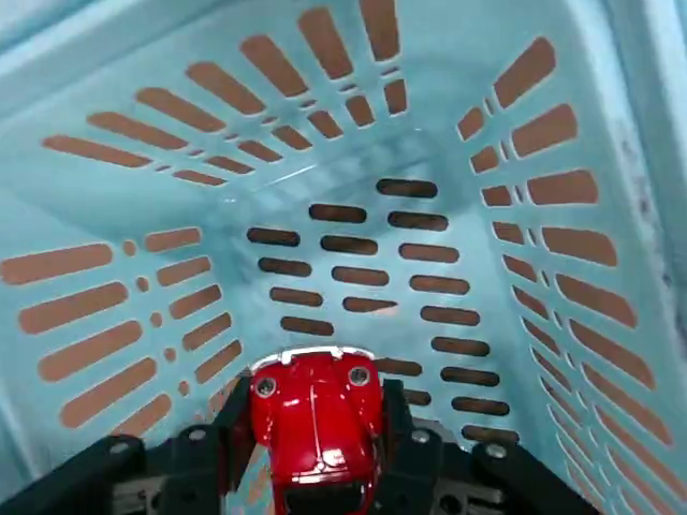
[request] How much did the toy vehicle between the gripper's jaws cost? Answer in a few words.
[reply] Can't tell from the photo.
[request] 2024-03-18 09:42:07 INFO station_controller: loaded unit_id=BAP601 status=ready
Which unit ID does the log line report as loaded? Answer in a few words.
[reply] BAP601
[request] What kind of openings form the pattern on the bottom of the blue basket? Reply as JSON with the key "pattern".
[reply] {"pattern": "rows of elongated rounded slots"}
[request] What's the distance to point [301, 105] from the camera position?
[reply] roughly 18.3 cm
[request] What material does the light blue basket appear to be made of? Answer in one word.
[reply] Plastic
